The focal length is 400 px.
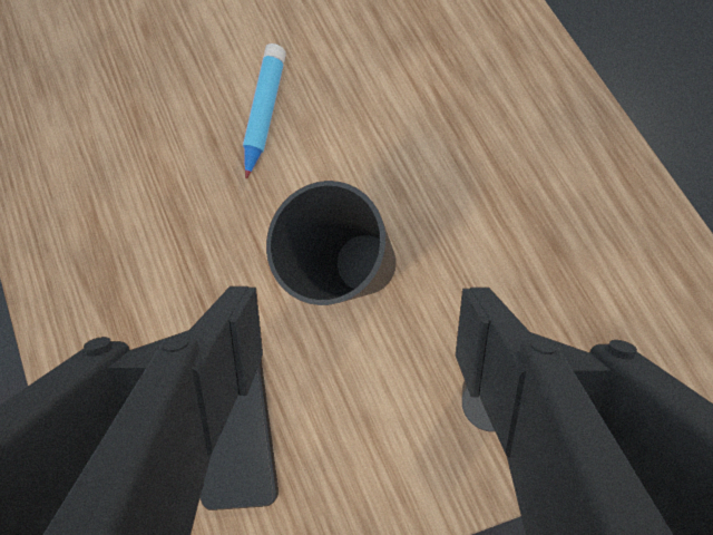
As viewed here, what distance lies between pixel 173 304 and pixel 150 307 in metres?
0.024

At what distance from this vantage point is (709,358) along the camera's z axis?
0.255m

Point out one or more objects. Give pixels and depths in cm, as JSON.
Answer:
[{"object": "cup", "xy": [329, 244], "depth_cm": 30.4}, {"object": "marker", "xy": [263, 105], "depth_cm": 34.5}, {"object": "phone", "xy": [243, 456], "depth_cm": 32.2}]

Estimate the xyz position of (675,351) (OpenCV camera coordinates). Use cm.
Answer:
(20.8, 5.5, 26.0)

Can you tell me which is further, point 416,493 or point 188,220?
point 188,220

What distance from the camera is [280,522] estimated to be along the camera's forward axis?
31.6cm

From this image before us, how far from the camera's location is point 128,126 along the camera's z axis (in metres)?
0.403

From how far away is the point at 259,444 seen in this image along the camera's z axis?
0.320m

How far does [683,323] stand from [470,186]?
16.7 centimetres

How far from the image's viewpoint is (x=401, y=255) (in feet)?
1.034

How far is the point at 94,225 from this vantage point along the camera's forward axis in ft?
1.314

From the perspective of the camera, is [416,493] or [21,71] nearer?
[416,493]

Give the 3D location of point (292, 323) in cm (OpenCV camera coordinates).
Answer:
(-5.3, 4.7, 33.3)

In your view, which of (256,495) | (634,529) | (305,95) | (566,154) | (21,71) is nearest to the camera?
(634,529)

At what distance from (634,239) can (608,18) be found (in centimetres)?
120.5

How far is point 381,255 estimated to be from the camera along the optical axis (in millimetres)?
217

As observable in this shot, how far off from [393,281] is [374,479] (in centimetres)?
15.0

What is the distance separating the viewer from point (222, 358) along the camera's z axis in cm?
8.8
